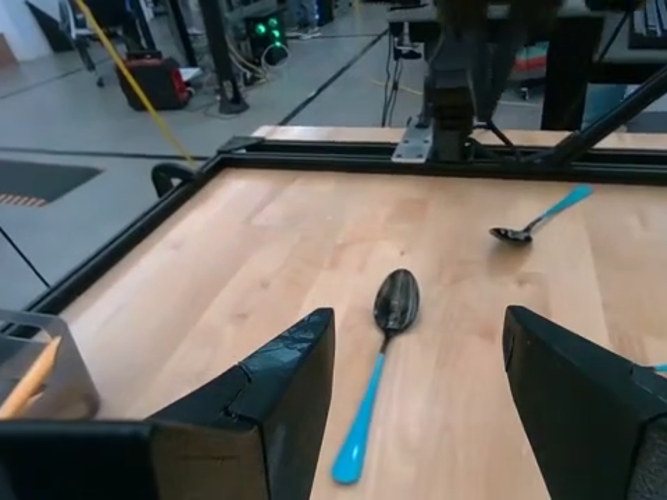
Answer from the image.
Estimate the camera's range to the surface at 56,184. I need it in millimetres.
2979 mm
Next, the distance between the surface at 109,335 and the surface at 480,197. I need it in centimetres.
45.3 cm
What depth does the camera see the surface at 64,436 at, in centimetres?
3.7 cm
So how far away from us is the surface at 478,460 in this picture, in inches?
11.6 in
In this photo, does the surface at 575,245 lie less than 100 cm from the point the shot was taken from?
Yes
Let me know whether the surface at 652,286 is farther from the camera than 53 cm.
No
